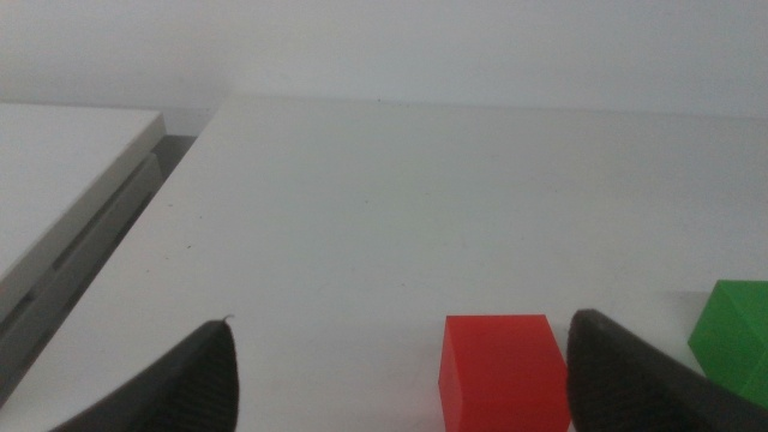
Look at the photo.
The lateral shift required before the jaws line up with the red cube at pixel (502,365) is 1.8 inches to the right.
Counting only the direction the gripper points, the red cube at pixel (502,365) is ahead of the jaw tips by 3.8 inches.
In the end effector frame, the vertical misalignment between the approach axis and the red cube at pixel (502,365) is 3.1 inches down.
